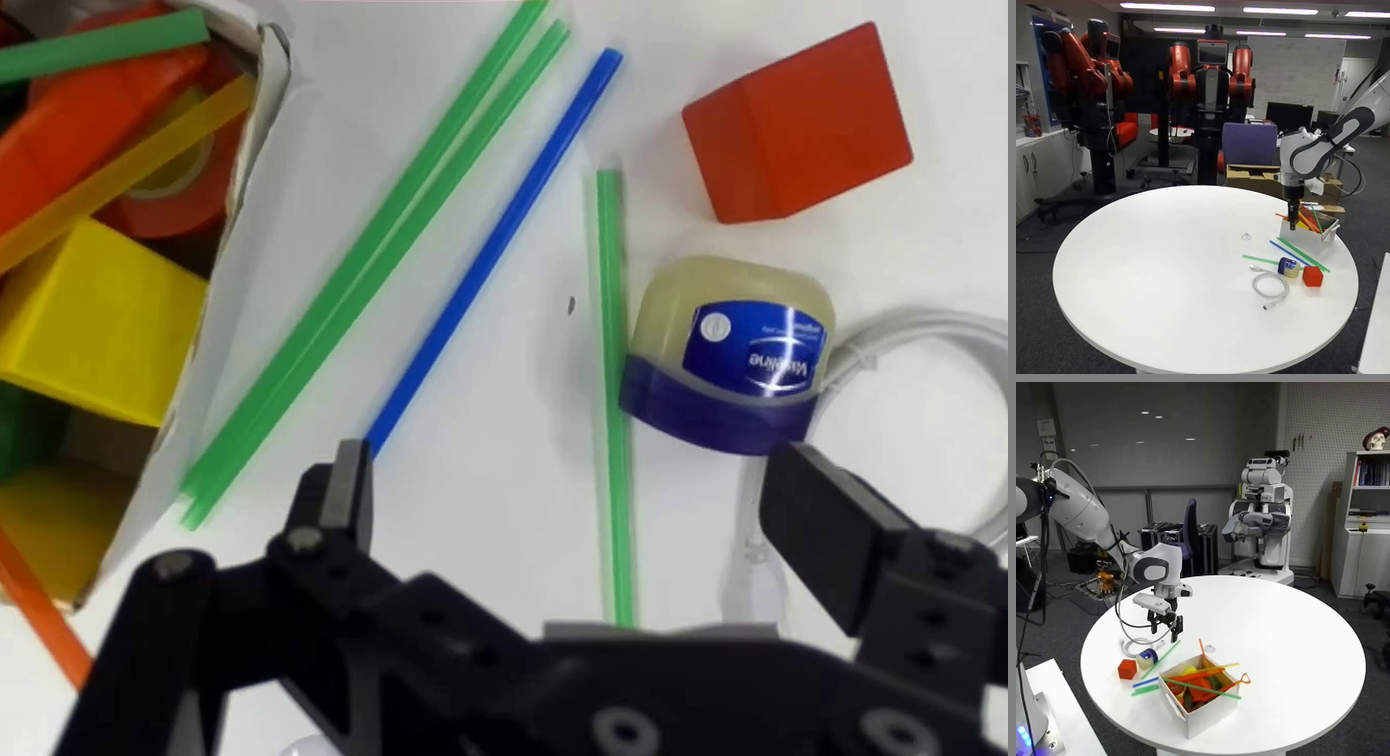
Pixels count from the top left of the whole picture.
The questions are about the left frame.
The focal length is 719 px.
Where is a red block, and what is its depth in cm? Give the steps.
Location: (812, 126)
Edges: (771, 63), (829, 199)
Size in pixels = sqrt((829 - 771)^2 + (199 - 63)^2) = 148 px
Physical size: about 4.9 cm
Distance = focal length * physical size / size in pixels = 719 * 4.9 / 148 = 23.8 cm
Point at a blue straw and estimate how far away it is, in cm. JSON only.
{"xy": [486, 263], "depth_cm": 29.1}
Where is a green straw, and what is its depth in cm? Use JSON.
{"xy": [612, 474], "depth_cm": 31.0}
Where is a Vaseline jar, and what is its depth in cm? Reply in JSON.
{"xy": [733, 358], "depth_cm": 26.0}
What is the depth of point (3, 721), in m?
0.318
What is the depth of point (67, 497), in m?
0.264
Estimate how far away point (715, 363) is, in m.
0.260
